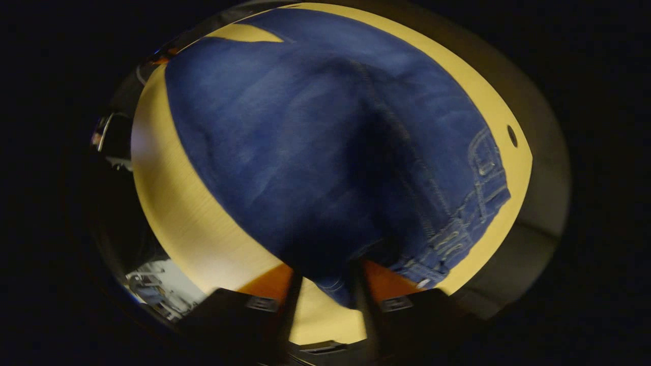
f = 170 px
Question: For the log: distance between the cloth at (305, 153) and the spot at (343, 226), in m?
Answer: 0.063

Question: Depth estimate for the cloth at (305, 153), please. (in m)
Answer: 0.105

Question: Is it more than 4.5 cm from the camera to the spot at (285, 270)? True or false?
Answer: true

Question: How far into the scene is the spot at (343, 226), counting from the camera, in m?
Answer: 0.111

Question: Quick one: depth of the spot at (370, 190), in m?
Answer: 0.114

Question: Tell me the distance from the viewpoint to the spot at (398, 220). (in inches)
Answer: 4.5

